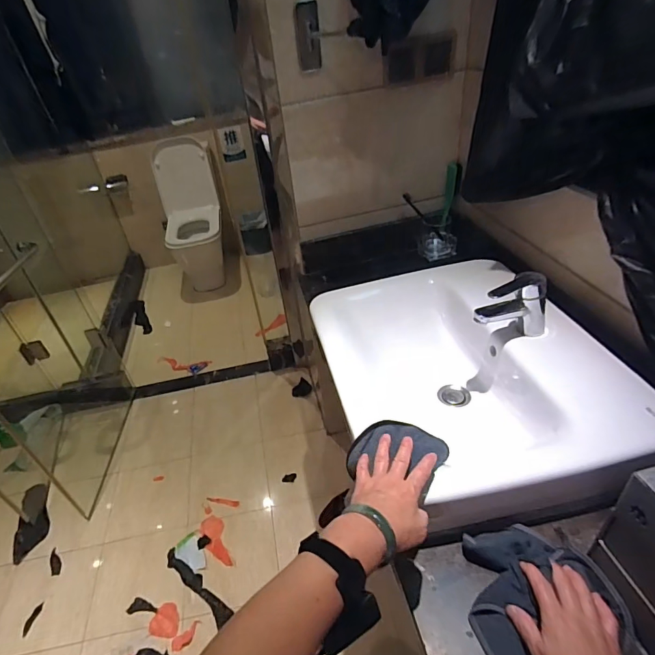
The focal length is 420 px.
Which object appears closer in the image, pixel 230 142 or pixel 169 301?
pixel 230 142

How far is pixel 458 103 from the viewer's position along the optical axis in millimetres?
1105

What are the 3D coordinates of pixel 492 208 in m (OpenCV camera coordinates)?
(0.401, -0.290, 1.100)

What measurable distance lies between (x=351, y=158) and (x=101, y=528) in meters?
1.477

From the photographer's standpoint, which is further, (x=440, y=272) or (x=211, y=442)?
(x=211, y=442)

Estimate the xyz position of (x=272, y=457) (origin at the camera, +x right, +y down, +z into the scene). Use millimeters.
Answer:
(-221, 512, 1623)

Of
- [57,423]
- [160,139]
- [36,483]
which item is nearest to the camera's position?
[36,483]

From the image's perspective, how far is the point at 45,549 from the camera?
1.362 meters

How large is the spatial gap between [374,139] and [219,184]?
184.4 centimetres

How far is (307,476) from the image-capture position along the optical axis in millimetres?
1566

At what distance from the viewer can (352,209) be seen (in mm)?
1192

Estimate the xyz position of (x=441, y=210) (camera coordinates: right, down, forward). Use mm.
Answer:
(309, -321, 1224)

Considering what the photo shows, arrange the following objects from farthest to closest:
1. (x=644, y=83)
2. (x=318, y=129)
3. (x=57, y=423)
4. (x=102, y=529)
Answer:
1. (x=57, y=423)
2. (x=102, y=529)
3. (x=318, y=129)
4. (x=644, y=83)

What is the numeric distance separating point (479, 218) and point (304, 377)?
1095 millimetres

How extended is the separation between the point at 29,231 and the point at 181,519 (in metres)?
1.200

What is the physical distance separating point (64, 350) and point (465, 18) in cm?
199.7

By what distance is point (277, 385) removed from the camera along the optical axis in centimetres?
193.8

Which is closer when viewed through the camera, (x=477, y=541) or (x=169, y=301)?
(x=477, y=541)

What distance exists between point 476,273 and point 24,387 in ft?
6.659

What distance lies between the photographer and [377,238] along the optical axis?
4.054 ft

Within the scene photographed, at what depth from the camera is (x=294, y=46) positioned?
95.6cm

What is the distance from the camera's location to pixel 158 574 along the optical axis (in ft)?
4.186

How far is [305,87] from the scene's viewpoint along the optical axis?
1.006 metres
